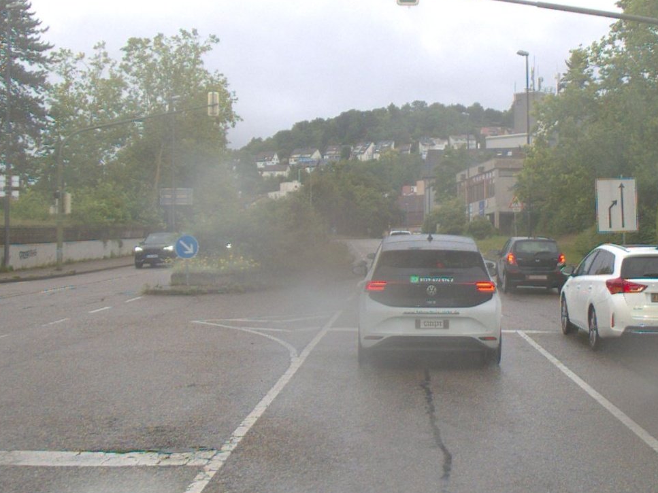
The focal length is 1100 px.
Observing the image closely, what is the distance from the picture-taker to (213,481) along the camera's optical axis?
7221mm

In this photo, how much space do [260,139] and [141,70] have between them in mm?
51462

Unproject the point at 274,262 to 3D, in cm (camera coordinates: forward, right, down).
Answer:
(3112, -151, 44)

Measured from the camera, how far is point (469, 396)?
1073 centimetres

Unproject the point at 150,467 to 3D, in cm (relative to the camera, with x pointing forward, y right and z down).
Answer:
(757, -119, 141)

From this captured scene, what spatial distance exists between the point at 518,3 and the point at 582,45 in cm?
3151

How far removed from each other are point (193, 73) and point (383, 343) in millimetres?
69353

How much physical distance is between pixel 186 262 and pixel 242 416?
782 inches

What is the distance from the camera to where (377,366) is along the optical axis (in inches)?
507

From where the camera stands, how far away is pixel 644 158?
1450 inches

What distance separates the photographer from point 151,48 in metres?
77.1

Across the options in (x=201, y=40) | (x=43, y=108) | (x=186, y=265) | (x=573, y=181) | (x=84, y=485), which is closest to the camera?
(x=84, y=485)

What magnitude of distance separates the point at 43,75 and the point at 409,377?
65.1m

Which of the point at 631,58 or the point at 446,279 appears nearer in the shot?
the point at 446,279

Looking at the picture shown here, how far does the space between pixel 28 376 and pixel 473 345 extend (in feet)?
16.4

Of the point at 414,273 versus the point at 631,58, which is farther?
the point at 631,58

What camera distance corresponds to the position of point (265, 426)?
919cm

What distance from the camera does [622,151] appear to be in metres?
37.8

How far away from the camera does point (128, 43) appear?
3018 inches

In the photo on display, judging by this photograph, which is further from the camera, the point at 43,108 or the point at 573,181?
the point at 43,108

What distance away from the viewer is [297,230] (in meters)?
35.2

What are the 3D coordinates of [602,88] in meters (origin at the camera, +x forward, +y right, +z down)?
(49.33, 12.52, -6.93)

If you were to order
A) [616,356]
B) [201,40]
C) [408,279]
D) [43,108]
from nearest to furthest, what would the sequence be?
1. [408,279]
2. [616,356]
3. [43,108]
4. [201,40]
